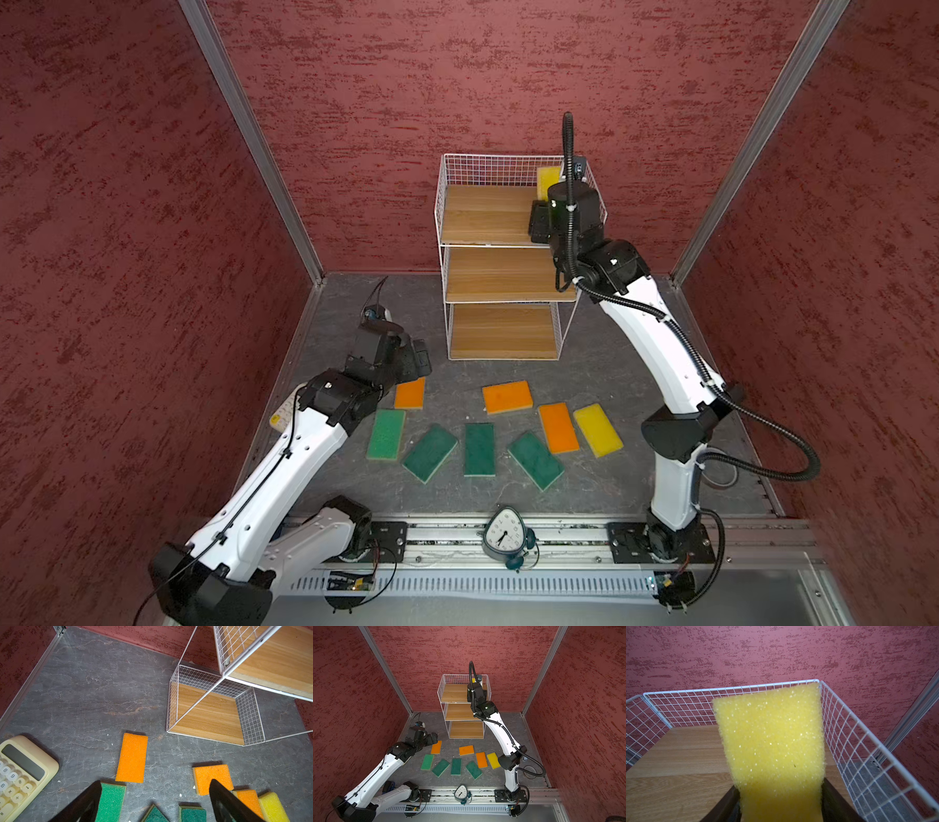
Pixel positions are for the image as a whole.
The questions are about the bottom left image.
1. what's the side-to-side gap from the fingers to the cream calculator located at column 25, row 770
27.7 cm left
2. Suppose you drive the end effector forward by 5.1 cm. Would you still come up short of the cream calculator located at column 25, row 770? Yes or no?
yes
